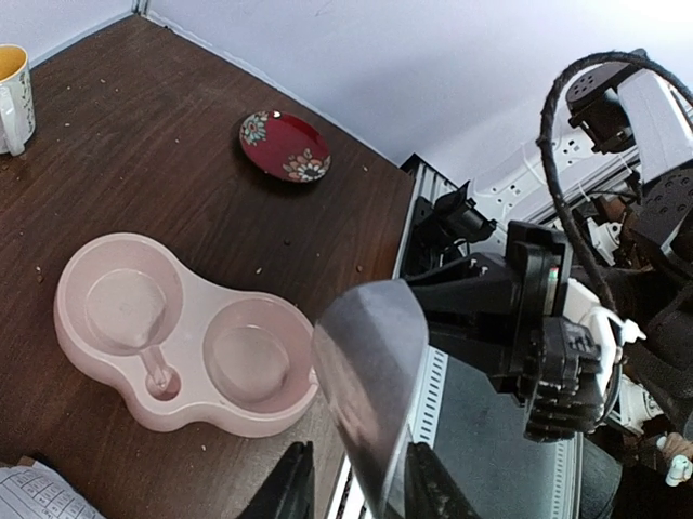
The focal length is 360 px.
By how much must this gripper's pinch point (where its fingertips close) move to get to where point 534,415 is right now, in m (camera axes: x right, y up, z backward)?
(0.058, 0.005, -0.011)

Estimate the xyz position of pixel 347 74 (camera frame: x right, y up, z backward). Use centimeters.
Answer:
(-1.7, 38.4, -64.3)

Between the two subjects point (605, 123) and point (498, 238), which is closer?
point (605, 123)

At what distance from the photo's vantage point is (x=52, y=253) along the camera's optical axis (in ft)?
1.03

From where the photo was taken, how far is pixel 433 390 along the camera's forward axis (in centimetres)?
50.4

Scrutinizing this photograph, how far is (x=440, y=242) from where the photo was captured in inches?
23.60

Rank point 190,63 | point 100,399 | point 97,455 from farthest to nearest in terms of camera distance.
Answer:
point 190,63 → point 100,399 → point 97,455

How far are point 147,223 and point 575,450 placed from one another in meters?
0.88

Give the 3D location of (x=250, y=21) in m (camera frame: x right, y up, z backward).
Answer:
(-0.208, 0.495, -0.588)

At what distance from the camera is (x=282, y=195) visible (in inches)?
20.59

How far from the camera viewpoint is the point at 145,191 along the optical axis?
40.8 centimetres

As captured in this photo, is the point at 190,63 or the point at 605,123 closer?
the point at 605,123

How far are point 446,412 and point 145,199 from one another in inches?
20.03

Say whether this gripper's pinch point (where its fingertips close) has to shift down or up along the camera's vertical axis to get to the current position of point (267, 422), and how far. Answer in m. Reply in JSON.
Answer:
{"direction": "down", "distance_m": 0.094}

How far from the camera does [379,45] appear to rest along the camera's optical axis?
0.58m

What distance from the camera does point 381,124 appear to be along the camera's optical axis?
71.4 cm

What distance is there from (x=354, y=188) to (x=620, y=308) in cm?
49.3

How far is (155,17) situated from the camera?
1.912ft

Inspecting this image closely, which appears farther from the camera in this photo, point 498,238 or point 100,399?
point 498,238

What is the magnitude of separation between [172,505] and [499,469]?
0.48 m

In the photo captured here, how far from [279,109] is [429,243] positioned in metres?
0.36

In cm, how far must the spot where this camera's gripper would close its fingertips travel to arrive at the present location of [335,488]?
34.2

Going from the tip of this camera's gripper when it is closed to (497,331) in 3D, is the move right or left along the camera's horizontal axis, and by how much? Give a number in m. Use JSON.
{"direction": "right", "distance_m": 0.074}

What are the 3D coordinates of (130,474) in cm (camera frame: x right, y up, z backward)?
(-21.9, -19.8, -27.0)

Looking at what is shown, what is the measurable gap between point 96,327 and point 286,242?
0.880ft

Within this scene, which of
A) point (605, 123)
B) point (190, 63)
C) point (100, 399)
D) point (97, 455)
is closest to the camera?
point (97, 455)

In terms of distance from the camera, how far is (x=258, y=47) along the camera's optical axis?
2.067 feet
